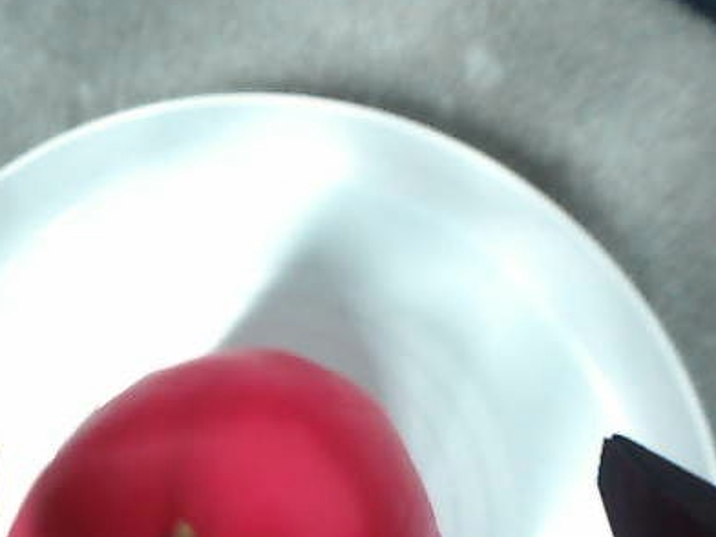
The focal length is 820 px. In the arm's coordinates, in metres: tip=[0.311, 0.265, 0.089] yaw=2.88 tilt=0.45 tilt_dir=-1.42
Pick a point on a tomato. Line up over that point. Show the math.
Tomato: at (254, 450)
Where the gripper would land: (302, 463)
Error right in the picture ≈ -0.006 m
Error up in the picture ≈ 0.004 m
Picture right, in the arm's axes = (cos(yaw), sin(yaw)) = (cos(2.88), sin(2.88)) = (-0.966, 0.259)
Picture up, in the arm's axes = (-sin(yaw), cos(yaw)) = (-0.259, -0.966)
Move = error right × picture right + error up × picture up = -0.006 × (-0.966, 0.259) + 0.004 × (-0.259, -0.966) = (0.005, -0.005) m
Goal = tip + move = (0.311, 0.265) + (0.005, -0.005) = (0.316, 0.260) m
Length of the move = √(0.005² + (-0.005)²) = 0.007 m
Lined up to begin with (within 0.02 m)? 0.007 < 0.02, so yes
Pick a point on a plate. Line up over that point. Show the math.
Plate: at (336, 232)
Where the gripper would land: (302, 463)
Error right in the picture ≈ -0.002 m
Error up in the picture ≈ 0.039 m
Picture right, in the arm's axes = (cos(yaw), sin(yaw)) = (cos(2.88), sin(2.88)) = (-0.966, 0.259)
Picture up, in the arm's axes = (-sin(yaw), cos(yaw)) = (-0.259, -0.966)
Move = error right × picture right + error up × picture up = -0.002 × (-0.966, 0.259) + 0.039 × (-0.259, -0.966) = (-0.008, -0.038) m
Goal = tip + move = (0.311, 0.265) + (-0.008, -0.038) = (0.303, 0.227) m
Length of the move = √((-0.008)² + (-0.038)²) = 0.039 m
Lined up to begin with (within 0.02 m)? 0.039 ≥ 0.02, so no
